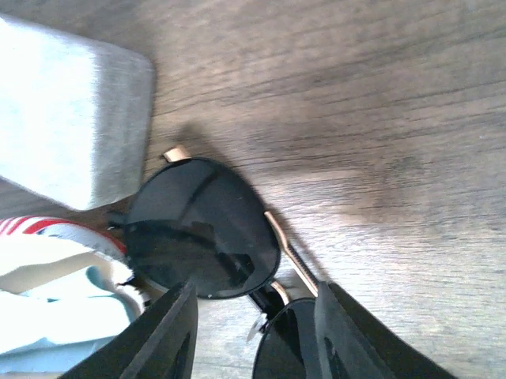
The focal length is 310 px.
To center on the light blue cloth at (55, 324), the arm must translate left.
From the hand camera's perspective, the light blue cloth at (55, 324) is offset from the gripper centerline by 2.7 inches down.
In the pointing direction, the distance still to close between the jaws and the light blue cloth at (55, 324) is 2.0 inches.
